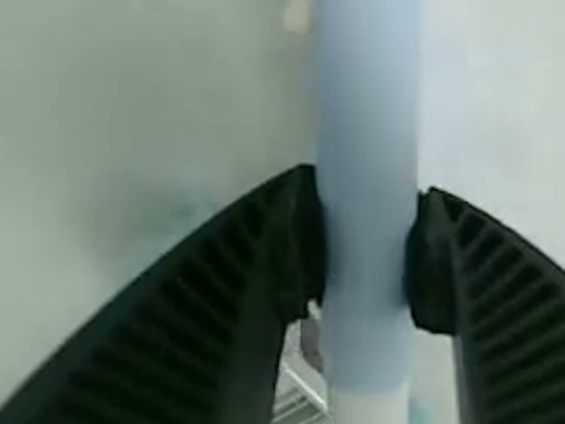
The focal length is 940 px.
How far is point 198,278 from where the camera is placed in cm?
11.5

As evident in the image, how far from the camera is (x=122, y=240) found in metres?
0.165

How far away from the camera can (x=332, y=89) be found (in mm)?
125

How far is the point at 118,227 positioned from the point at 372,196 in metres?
0.051

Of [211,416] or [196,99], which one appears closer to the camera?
[211,416]

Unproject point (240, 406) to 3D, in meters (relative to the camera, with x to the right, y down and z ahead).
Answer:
(-0.004, 0.020, 0.104)

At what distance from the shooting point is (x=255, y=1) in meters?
0.138

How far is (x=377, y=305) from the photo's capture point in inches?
5.50

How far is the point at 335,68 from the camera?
12.3cm

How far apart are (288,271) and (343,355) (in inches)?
1.07

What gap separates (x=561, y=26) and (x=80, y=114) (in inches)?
3.00

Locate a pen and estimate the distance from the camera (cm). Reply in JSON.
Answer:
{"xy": [364, 17], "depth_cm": 11.9}

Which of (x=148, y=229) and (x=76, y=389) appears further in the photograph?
(x=148, y=229)

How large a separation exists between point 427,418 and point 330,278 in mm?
49

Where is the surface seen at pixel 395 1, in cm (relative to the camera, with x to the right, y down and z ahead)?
(1.4, -2.7, 11.8)

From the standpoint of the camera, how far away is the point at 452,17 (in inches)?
5.76

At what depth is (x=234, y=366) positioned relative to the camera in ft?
0.340
